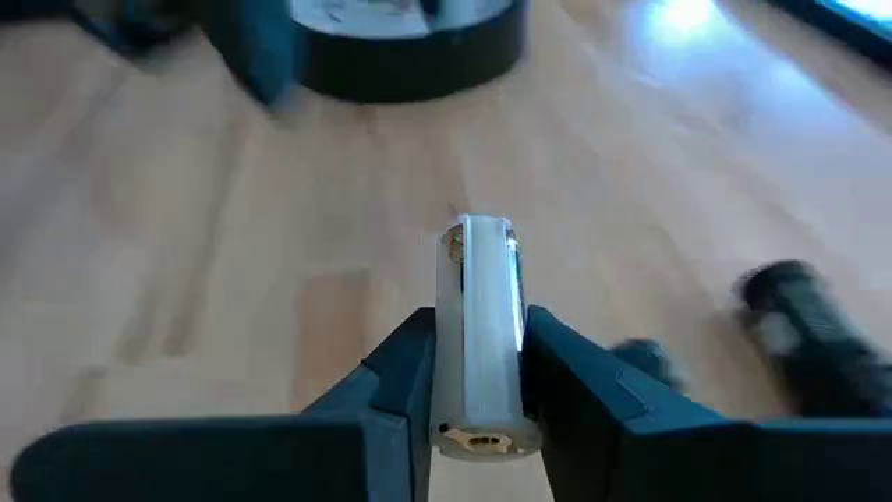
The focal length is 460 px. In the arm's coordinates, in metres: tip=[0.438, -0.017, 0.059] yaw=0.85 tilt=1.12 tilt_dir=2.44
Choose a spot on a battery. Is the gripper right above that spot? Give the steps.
Battery: pixel (480, 332)
Where the gripper would land: (488, 328)
Offset right in the picture ≈ -0.003 m
Offset up in the picture ≈ -0.012 m
Picture right, in the arm's axes = (cos(yaw), sin(yaw)) = (cos(0.85), sin(0.85)) = (0.660, 0.751)
Picture up, in the arm's axes = (-sin(yaw), cos(yaw)) = (-0.751, 0.660)
Move = offset right × picture right + offset up × picture up = -0.003 × (0.660, 0.751) + (-0.012) × (-0.751, 0.660) = (0.007, -0.010) m
Goal = tip + move = (0.438, -0.017) + (0.007, -0.010) = (0.445, -0.027) m
Distance to move = √(0.007² + (-0.010)²) = 0.012 m
Lined up (within 0.02 m)? 0.012 < 0.02, so yes
